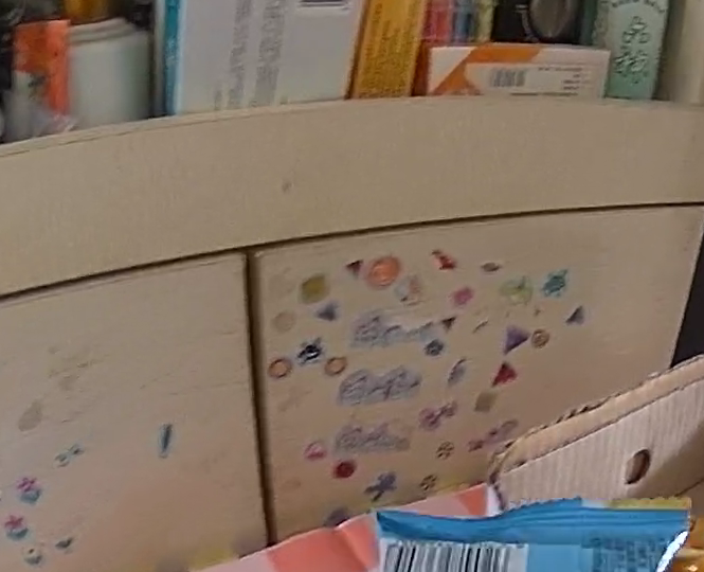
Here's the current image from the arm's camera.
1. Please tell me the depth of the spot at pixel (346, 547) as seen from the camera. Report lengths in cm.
about 38.0 cm
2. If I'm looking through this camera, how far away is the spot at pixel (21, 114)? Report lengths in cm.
about 30.5 cm
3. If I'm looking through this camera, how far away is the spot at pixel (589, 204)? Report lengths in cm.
about 39.0 cm
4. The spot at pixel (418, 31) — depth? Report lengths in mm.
about 352 mm
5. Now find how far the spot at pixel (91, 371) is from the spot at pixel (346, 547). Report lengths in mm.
about 156 mm
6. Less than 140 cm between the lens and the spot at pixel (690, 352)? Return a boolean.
true
